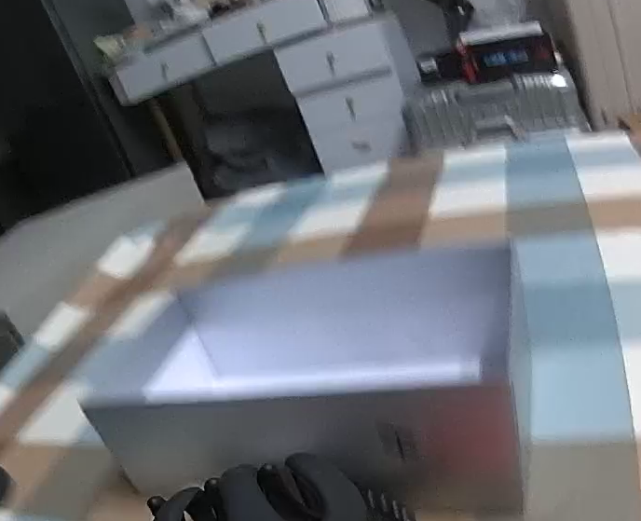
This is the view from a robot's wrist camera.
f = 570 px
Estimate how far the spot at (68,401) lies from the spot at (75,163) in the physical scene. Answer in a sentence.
The segment joining the spot at (75,163) and the spot at (68,401) has a length of 195.0 centimetres.
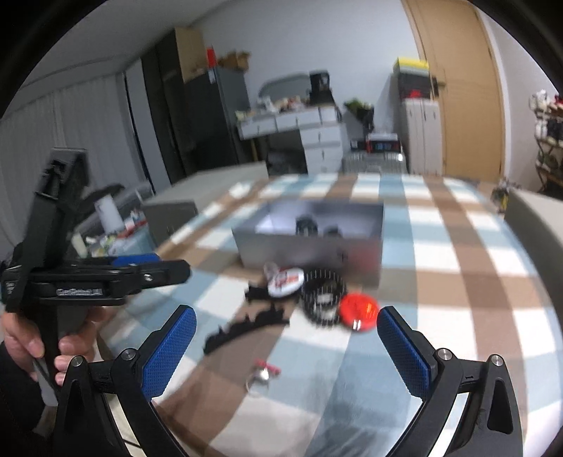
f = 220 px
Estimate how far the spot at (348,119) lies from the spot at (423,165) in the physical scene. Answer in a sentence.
The segment joining the spot at (423,165) and the spot at (348,119) has a length of 84.3 centimetres.
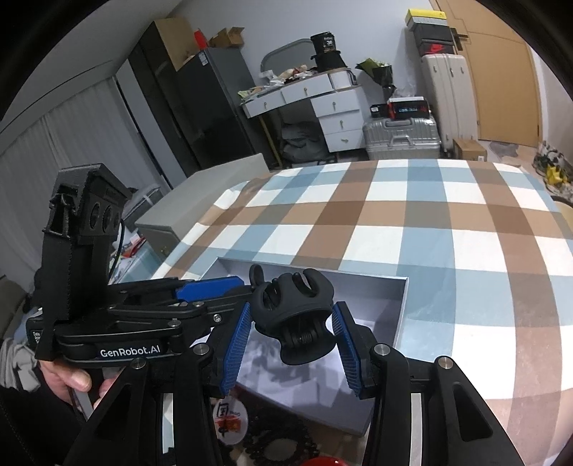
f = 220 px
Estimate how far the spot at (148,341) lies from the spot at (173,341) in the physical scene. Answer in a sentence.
The segment joining the spot at (173,341) and the spot at (148,341) has a length of 1.2 centimetres.
